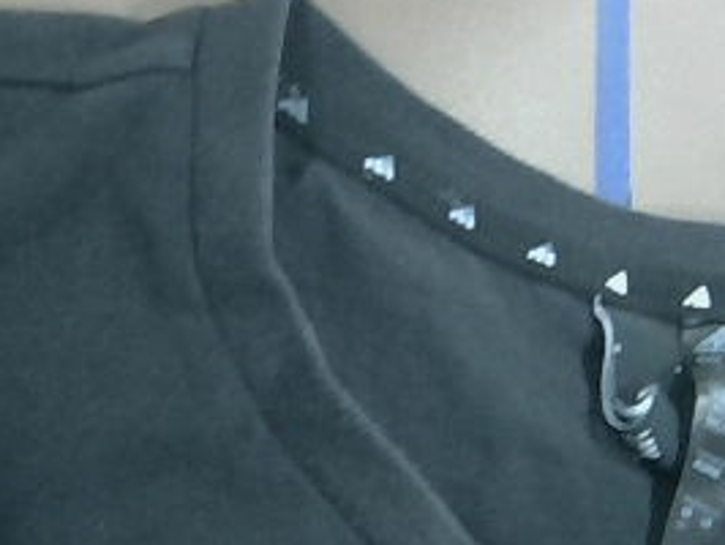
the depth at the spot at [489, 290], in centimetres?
26.1 centimetres or so.
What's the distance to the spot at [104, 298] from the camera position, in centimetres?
It's roughly 21.6 centimetres from the lens.
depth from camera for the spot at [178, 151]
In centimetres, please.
That's 22.5 centimetres.
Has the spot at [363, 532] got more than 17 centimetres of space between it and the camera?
yes
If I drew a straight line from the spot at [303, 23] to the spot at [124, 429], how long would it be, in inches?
The distance is about 3.5 inches.
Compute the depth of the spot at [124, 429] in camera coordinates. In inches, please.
The camera is 8.3 inches from the spot at [124, 429].
